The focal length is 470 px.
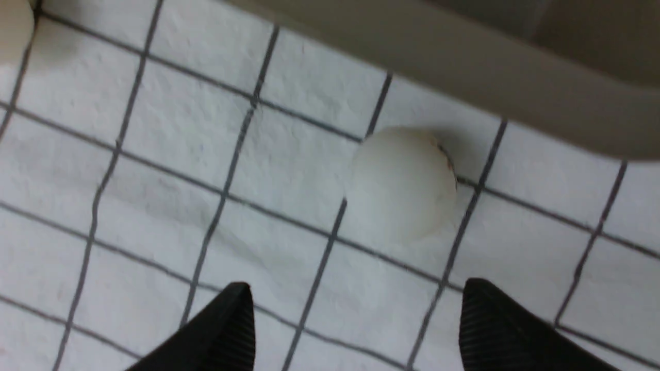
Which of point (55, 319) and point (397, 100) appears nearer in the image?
point (397, 100)

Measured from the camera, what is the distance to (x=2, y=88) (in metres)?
0.196

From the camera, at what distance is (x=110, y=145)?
19.6 centimetres

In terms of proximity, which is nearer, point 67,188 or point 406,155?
point 406,155

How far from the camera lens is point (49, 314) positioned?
206mm

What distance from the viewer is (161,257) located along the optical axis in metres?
0.199

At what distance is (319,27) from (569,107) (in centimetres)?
5.4

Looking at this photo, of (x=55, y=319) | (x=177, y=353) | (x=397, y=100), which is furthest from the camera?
(x=55, y=319)

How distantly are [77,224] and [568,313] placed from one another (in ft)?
0.680

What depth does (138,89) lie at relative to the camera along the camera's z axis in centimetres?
19.2

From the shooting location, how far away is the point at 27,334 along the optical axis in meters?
0.208

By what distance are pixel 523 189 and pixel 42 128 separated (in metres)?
0.199

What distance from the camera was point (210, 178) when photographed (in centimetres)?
19.4

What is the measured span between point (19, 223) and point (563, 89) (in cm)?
21.5

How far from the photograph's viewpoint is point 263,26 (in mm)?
185

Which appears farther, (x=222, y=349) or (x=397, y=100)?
(x=397, y=100)

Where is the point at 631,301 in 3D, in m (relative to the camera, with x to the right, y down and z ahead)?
(0.116, 0.043, 0.186)

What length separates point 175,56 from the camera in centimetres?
18.9

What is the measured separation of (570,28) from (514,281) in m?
0.098

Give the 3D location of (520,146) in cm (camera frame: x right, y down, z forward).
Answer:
(7.1, -1.9, 18.4)

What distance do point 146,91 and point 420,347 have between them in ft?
0.506

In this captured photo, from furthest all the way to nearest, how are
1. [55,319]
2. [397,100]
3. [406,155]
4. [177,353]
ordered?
[55,319]
[397,100]
[406,155]
[177,353]

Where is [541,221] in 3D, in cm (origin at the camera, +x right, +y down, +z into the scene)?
(8.0, 1.1, 18.6)
